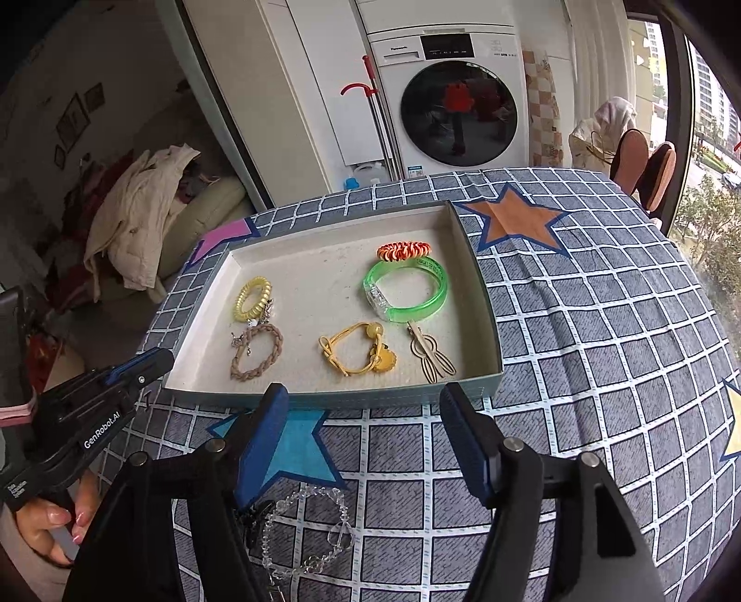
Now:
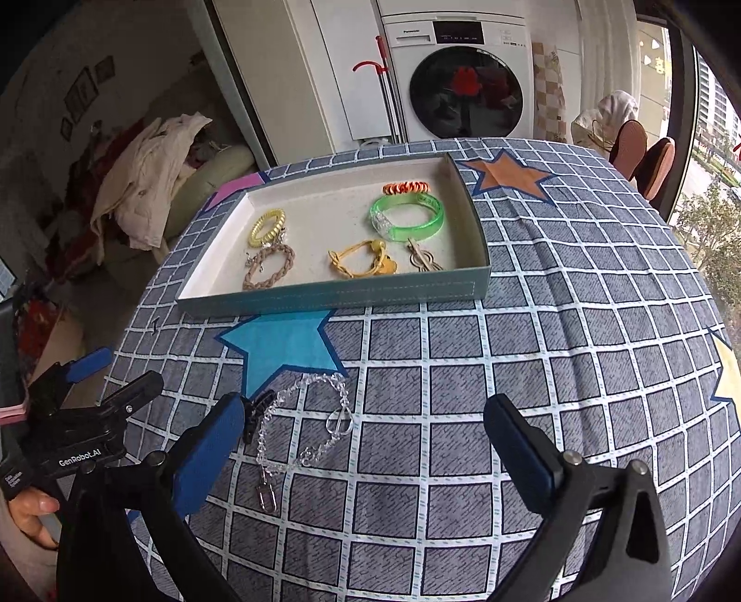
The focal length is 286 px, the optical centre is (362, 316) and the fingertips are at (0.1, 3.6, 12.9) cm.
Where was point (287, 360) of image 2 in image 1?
[283, 466]
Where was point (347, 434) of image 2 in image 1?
[349, 548]
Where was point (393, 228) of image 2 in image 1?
[390, 309]
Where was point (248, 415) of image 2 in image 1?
[250, 525]
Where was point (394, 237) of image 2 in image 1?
[392, 318]
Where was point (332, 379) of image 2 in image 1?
[331, 493]
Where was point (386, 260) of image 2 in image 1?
[384, 351]
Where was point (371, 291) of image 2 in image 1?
[368, 400]
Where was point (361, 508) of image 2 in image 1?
out of view
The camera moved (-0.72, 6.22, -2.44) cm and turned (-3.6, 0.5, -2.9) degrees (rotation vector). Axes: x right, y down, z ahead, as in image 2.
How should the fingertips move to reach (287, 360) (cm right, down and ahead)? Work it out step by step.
Same point in image 1: (283, 466)
Lens distortion: too large to triangulate
Estimated depth ≈ 21.6 cm
Right of the camera ≈ -5.8 cm
Down from the camera ≈ 3.5 cm
Offset = (right, down, depth) - fingertips = (-5.8, 3.5, 21.6) - (0.1, 3.6, 12.9) = (-5.9, -0.1, 8.7) cm
If I closed now, would that point be between the fingertips? no
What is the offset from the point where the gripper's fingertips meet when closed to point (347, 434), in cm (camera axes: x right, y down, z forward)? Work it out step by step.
Same point in image 1: (349, 548)
Lens distortion: too large to triangulate
Estimated depth ≈ 17.1 cm
Right of the camera ≈ -1.0 cm
Down from the camera ≈ 7.5 cm
Offset = (right, down, depth) - fingertips = (-1.0, 7.5, 17.1) - (0.1, 3.6, 12.9) = (-1.1, 3.9, 4.2) cm
If I closed now, would that point be between the fingertips? no
